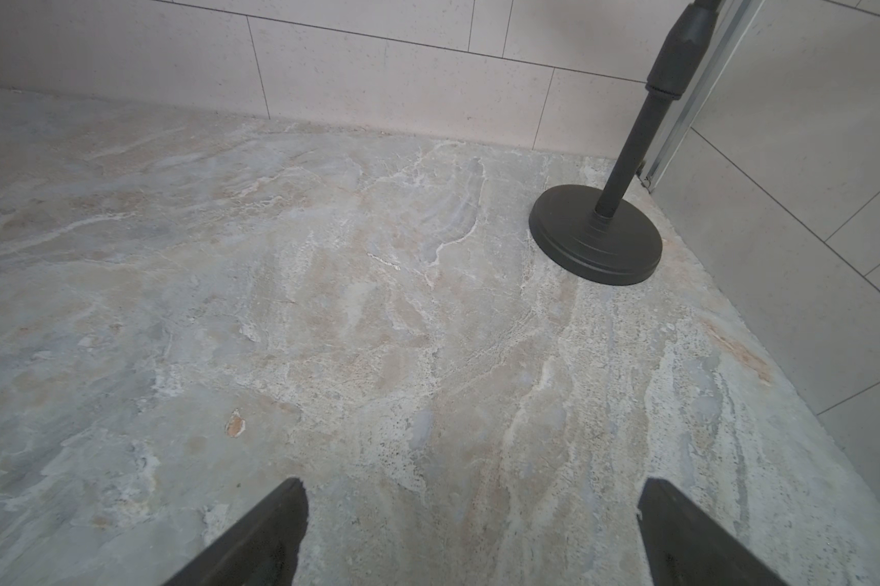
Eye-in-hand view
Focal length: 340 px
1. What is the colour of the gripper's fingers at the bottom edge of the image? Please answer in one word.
Black
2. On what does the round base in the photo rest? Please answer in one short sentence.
The round base rests on a marble-patterned surface.
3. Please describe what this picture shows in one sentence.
The picture shows a dark stand with a round base on a stone-patterned surface bordered by pale tiled walls, with two dark gripper fingers visible at the bottom edge.
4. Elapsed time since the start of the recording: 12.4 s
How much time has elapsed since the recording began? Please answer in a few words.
12.4 seconds
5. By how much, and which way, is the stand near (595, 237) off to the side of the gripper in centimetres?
Right by 9.6 cm.
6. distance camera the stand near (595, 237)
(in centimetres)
About 27.7 cm.
